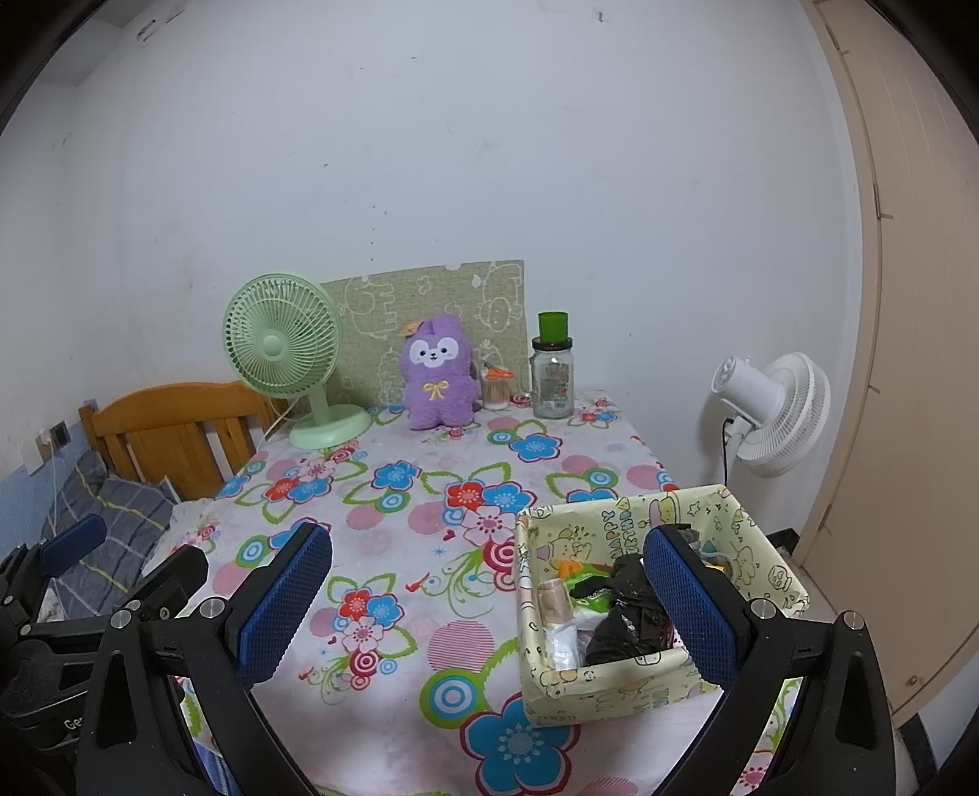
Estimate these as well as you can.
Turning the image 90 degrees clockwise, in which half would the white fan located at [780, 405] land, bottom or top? Bottom
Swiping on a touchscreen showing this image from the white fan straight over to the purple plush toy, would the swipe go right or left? Left
